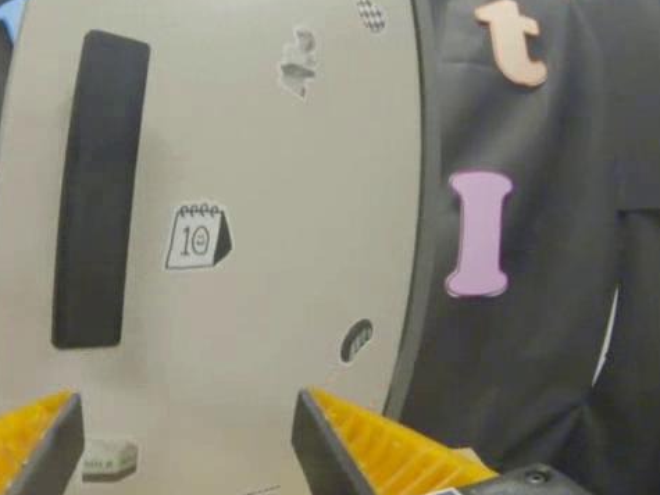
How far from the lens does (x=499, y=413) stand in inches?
39.33

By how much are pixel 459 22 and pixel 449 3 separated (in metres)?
0.067

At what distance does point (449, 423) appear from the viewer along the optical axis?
0.994m

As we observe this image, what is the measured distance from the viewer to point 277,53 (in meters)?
0.267

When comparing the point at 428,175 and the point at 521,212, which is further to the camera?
the point at 521,212

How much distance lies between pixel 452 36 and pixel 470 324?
29.72 inches

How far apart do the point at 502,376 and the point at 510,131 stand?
2.102 ft

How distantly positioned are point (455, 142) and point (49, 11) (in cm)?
91.3

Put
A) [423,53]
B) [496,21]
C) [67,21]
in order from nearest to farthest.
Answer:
[67,21] < [423,53] < [496,21]

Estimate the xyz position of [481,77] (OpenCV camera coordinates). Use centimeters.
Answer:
(39.4, -43.8, 95.3)

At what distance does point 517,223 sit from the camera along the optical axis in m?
0.972

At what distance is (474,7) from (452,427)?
1.166m

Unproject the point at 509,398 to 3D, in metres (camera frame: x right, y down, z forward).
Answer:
(0.483, 0.422, 0.997)

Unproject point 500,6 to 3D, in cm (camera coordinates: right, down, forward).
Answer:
(52.0, -68.2, 95.0)

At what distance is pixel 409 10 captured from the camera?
39.9cm

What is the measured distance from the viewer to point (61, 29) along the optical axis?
15.6 cm

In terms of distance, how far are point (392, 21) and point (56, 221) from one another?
1.185 ft

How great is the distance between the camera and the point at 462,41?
94.7 centimetres

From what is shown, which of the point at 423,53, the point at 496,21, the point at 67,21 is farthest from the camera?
the point at 496,21

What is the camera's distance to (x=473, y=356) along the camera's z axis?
98.4 centimetres

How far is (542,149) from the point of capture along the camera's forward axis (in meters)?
0.967
